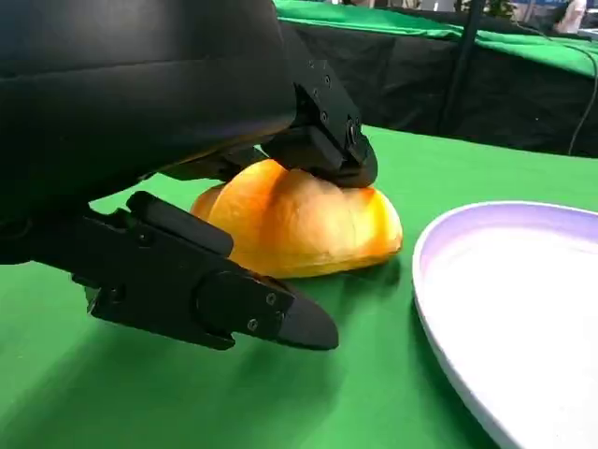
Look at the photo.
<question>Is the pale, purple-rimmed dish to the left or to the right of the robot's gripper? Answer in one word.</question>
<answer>Right</answer>
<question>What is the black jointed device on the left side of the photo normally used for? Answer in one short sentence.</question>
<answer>It is used to grasp and move objects.</answer>
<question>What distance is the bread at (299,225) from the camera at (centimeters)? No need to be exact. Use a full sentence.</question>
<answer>The estimated depth of the bread at (299,225) from the camera is 14 cm.</answer>
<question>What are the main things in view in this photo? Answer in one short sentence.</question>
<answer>A black robotic gripper, a golden-brown piece of bread and a white plate with a light purple rim are in view on a green surface.</answer>
